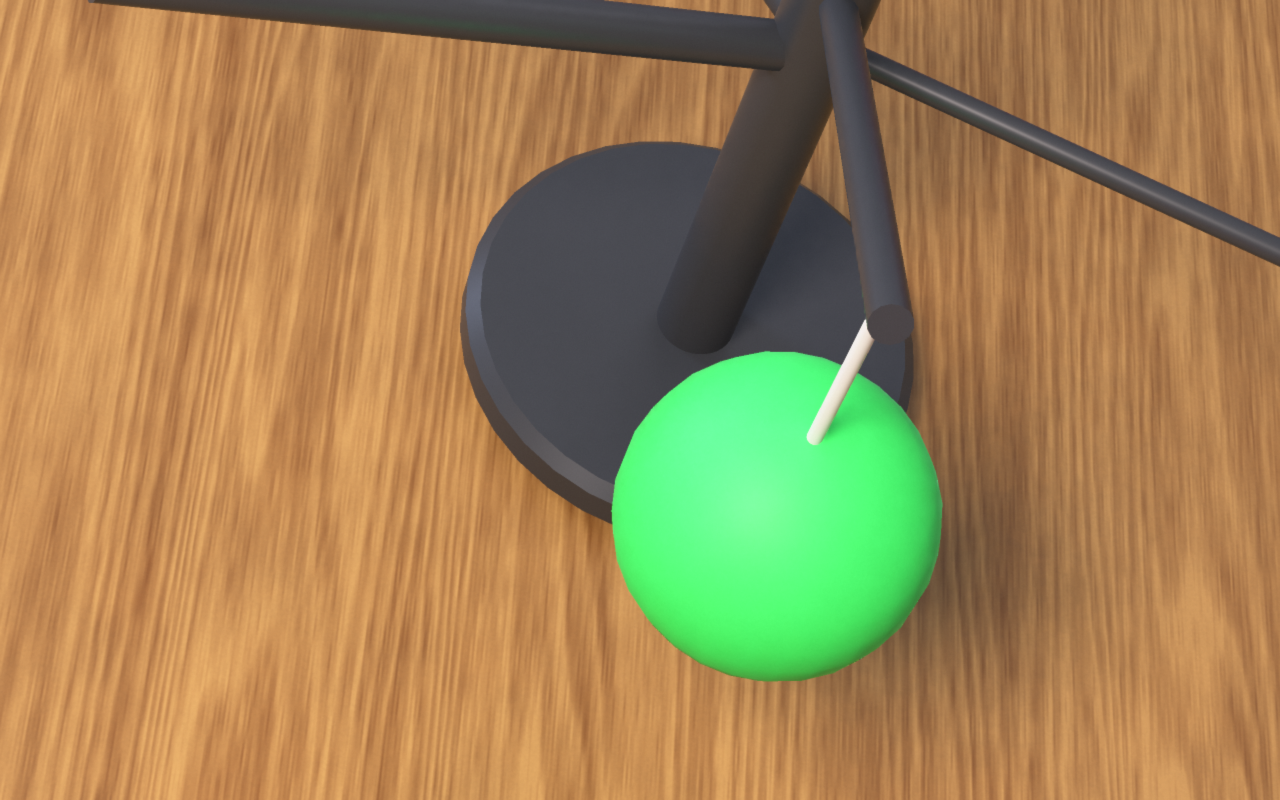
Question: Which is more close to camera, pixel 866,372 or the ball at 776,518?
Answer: ball at 776,518

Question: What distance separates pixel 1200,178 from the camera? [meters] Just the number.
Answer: 0.80

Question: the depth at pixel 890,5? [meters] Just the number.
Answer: 0.81

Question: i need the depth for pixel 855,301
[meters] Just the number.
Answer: 0.74

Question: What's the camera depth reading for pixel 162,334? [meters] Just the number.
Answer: 0.71

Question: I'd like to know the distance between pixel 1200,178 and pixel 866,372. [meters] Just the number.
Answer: 0.13

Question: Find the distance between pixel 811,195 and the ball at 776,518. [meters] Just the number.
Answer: 0.21

